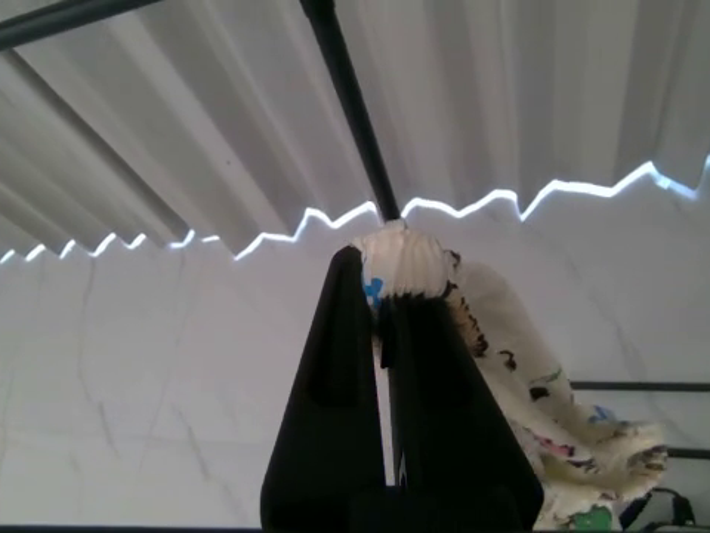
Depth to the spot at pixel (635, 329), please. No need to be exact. Roughly 4ft.
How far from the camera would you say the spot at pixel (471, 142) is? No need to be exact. Roughly 5ft.
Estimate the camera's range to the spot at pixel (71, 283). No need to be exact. Roughly 6ft.
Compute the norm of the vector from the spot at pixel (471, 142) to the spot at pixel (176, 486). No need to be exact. Roughly 4ft.
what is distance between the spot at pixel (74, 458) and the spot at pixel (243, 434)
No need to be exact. Roughly 2ft.
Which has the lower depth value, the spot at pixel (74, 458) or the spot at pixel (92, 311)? The spot at pixel (74, 458).
